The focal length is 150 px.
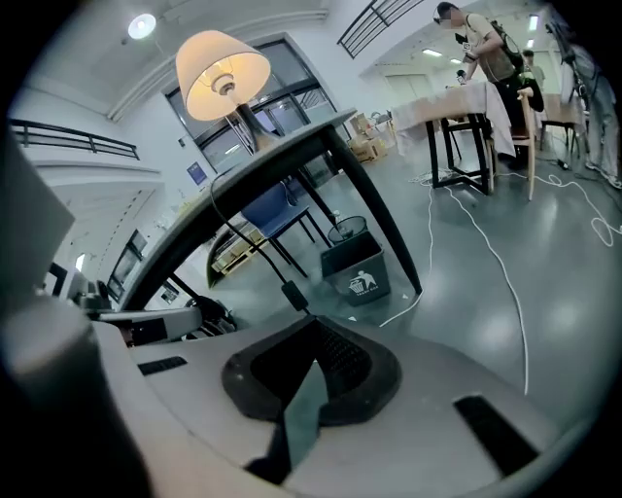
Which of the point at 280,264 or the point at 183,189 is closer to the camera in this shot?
the point at 280,264

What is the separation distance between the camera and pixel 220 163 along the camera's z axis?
2823 mm

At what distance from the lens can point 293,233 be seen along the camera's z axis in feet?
6.539

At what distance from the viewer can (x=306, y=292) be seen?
3.198 ft

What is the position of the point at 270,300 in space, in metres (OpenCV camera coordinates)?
(-0.363, 0.453, 1.131)

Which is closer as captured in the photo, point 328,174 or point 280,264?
point 280,264

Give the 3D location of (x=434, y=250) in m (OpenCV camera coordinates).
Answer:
(0.649, 0.031, 0.665)

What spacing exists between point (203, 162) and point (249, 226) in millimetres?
2069

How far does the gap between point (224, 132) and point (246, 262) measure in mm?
3096

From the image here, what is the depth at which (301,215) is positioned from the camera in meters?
1.019

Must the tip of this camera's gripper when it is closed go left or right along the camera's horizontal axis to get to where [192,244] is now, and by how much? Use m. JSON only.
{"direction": "left", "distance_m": 0.279}

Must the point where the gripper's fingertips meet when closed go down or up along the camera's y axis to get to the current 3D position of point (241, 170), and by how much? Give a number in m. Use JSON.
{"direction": "up", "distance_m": 0.182}

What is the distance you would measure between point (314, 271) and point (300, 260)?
277 mm

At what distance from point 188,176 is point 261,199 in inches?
111.86

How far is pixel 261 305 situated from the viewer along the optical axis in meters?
1.134

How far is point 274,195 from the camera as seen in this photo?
1.235 m

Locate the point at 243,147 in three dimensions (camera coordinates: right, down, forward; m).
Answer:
(-1.684, -2.293, 2.879)

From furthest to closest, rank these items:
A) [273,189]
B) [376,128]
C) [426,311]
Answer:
[376,128] > [273,189] > [426,311]

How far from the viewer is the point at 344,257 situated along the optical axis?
0.709 meters

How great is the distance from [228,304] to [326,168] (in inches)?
146.92

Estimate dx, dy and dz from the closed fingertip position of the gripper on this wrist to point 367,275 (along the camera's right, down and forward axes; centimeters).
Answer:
(21.8, 7.1, 45.4)

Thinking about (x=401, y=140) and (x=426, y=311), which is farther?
(x=401, y=140)

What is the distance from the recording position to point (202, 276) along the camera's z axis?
278.6 centimetres

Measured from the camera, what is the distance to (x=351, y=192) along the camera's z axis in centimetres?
209.3

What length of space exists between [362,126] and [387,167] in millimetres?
1697

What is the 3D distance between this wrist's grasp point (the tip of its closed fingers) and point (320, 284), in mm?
884

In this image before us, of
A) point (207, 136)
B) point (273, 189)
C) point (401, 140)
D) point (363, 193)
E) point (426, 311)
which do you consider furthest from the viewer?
point (207, 136)
